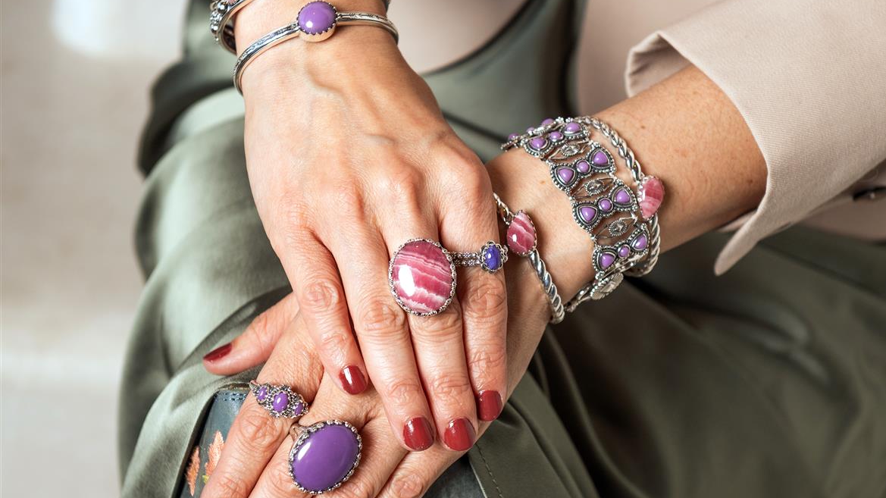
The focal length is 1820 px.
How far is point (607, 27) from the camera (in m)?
0.880
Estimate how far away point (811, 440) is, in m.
0.884
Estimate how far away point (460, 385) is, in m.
0.652
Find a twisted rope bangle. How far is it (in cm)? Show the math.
Location: (311, 30)
Edge pixels: (238, 60), (385, 16)
Apparent size = sqrt((385 - 238)^2 + (60 - 16)^2) = 153 px
Physical size: about 5.8 cm
Distance from the camera = focal length * physical size / apparent size = 1820 * 5.8 / 153 = 69.0 cm
